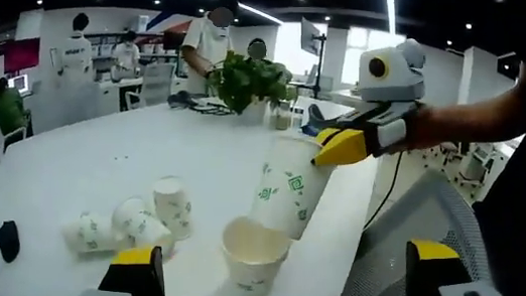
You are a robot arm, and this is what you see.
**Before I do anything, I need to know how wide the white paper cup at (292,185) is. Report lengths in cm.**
Approximately 5.8 centimetres

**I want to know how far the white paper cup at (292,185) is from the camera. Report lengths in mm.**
Approximately 177 millimetres

